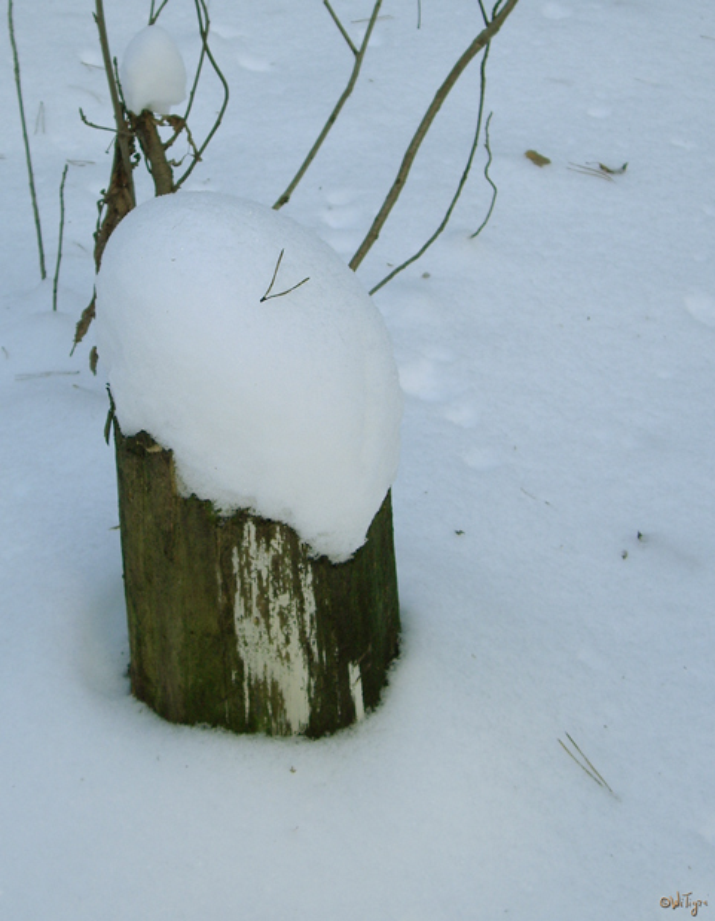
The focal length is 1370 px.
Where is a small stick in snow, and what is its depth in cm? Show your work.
Pixel: (583, 767)
Edges: (559, 739), (617, 798)
Apparent size = sqrt((617 - 559)^2 + (798 - 739)^2) = 83 px
Real size ≈ 6.4 cm
Depth = focal length * real size / apparent size = 1370 * 6.4 / 83 = 105.6 cm
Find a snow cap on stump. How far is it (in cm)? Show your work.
Pixel: (251, 364)
Edges: (138, 210), (367, 525)
Apparent size = sqrt((367 - 138)^2 + (525 - 210)^2) = 389 px
Real size ≈ 27.3 cm
Depth = focal length * real size / apparent size = 1370 * 27.3 / 389 = 96.1 cm
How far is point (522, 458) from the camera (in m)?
1.392
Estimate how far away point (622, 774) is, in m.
1.055
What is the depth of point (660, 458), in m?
1.406
